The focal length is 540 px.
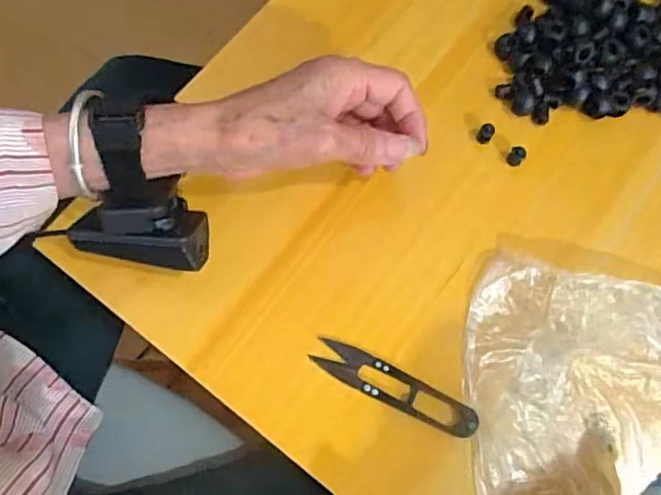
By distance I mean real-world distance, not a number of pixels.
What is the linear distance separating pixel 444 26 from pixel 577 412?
280 mm

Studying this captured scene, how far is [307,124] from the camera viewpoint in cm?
27.6

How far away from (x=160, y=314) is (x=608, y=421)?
0.28 meters

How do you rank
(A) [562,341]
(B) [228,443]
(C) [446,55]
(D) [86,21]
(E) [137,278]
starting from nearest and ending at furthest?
(A) [562,341], (E) [137,278], (C) [446,55], (B) [228,443], (D) [86,21]

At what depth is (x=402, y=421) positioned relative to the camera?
31.5 cm

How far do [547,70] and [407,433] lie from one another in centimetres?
25.8

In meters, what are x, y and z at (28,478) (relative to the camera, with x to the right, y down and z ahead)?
(-0.167, 0.127, 0.302)

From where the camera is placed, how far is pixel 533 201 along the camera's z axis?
36.0cm

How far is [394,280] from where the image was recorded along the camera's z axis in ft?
1.14

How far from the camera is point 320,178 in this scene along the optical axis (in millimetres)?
365

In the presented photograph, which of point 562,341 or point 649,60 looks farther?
point 649,60

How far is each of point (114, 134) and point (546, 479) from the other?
0.29 meters

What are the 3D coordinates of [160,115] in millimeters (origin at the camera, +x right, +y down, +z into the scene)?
(-84, -65, 272)

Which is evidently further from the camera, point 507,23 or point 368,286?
point 507,23

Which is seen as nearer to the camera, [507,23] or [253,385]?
[253,385]

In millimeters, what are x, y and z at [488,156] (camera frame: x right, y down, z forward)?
(108, -62, 369)

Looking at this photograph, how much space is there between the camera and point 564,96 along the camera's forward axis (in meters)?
0.37

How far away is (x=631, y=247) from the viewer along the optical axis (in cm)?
34.6

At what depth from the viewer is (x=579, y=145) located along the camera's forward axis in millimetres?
370

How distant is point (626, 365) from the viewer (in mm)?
323

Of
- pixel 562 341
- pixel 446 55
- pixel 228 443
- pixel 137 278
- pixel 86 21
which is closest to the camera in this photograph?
pixel 562 341

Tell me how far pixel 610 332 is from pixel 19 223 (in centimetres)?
33.1

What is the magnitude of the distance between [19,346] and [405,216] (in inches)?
10.88
